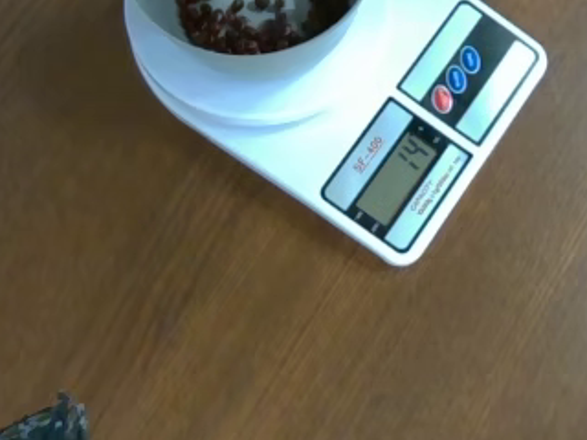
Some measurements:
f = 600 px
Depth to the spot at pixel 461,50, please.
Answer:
32.5 centimetres.
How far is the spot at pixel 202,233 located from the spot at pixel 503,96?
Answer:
18.3 centimetres.
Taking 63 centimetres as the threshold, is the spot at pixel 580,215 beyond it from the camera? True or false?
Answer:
False.
